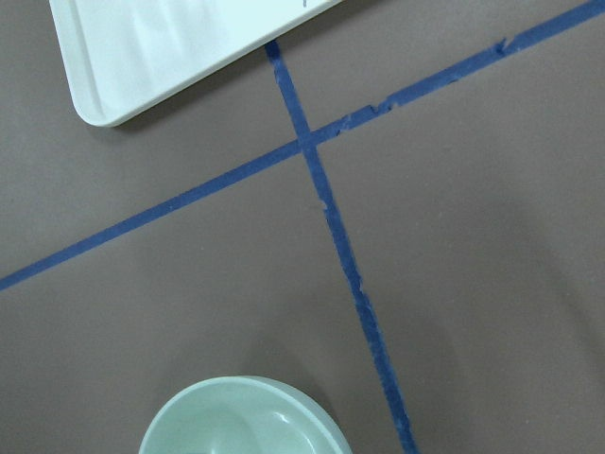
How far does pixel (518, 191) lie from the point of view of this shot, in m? 0.250 m
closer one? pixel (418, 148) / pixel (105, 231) pixel (418, 148)
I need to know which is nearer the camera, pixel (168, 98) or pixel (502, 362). pixel (502, 362)
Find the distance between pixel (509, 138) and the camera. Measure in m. 0.254 m
